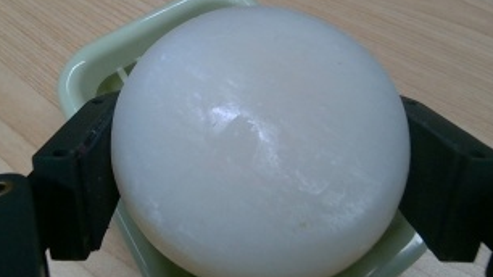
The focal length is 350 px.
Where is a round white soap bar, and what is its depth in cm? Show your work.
Location: (261, 144)
Edges: (113, 148), (408, 148)
Size in the image = 408 − 113 = 295 px
Actual size ≈ 6.3 cm
Distance from the camera = focal length × actual size ÷ size in the image = 350 × 6.3 ÷ 295 = 7.5 cm
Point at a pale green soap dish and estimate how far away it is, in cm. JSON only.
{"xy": [95, 71], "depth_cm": 13.4}
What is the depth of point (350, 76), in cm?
7.5
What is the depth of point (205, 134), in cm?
7.0
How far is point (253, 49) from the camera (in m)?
0.08
